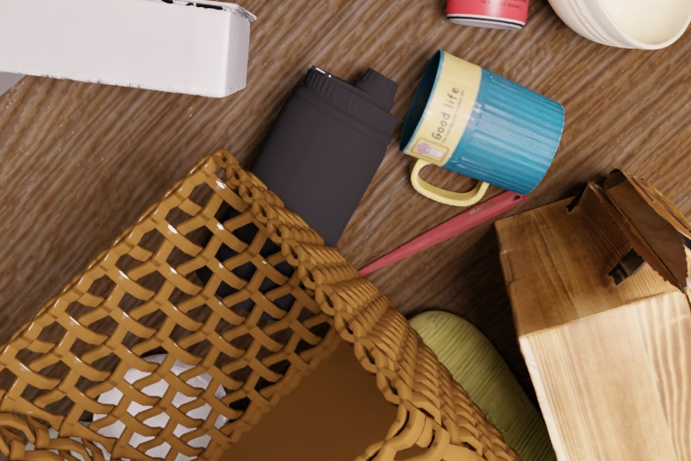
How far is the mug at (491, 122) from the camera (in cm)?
63.9
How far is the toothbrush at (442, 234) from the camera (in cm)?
67.7
